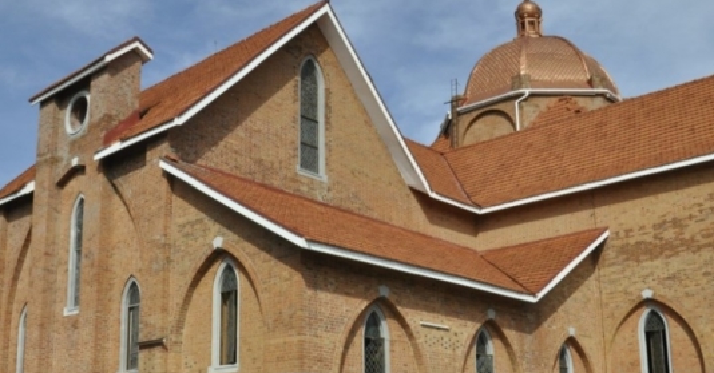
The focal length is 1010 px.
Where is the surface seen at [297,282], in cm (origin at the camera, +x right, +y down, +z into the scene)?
(-102, 165, 1731)

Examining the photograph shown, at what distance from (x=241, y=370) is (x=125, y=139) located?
548cm

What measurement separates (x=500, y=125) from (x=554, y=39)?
15.5ft

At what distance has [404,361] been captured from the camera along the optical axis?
64.5ft

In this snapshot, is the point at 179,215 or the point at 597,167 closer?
the point at 179,215

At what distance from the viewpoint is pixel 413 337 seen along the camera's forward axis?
776 inches

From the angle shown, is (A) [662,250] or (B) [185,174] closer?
(B) [185,174]

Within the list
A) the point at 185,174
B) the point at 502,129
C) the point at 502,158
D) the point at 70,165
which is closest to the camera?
the point at 185,174

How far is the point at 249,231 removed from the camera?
720 inches

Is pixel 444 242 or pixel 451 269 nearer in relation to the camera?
pixel 451 269

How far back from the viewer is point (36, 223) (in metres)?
23.0

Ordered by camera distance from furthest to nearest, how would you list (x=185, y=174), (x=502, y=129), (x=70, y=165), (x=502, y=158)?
(x=502, y=129) > (x=502, y=158) > (x=70, y=165) > (x=185, y=174)

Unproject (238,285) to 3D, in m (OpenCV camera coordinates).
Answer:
(-2.18, 1.83, 18.59)

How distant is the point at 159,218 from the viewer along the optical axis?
19620 mm

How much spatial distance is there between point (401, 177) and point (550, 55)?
15.6 m

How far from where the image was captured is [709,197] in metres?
23.1

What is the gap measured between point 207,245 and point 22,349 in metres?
7.49

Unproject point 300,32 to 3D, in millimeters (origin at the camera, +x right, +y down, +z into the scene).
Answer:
(-1285, -3477, 22757)

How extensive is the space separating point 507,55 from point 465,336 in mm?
20391

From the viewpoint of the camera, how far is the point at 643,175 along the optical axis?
24064 millimetres

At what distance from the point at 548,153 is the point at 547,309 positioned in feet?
19.6

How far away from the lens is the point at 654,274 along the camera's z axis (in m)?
23.8

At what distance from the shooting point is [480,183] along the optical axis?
28134 mm
